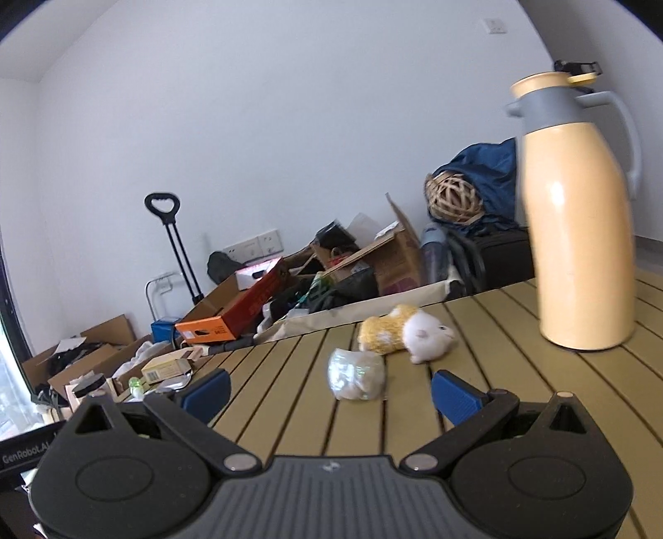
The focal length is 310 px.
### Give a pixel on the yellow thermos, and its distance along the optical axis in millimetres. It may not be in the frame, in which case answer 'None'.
580,232, 237 millimeters

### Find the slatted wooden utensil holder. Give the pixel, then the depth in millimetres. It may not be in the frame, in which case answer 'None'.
None

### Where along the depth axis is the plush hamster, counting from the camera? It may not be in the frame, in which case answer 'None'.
about 406 millimeters

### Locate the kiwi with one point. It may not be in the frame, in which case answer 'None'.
None

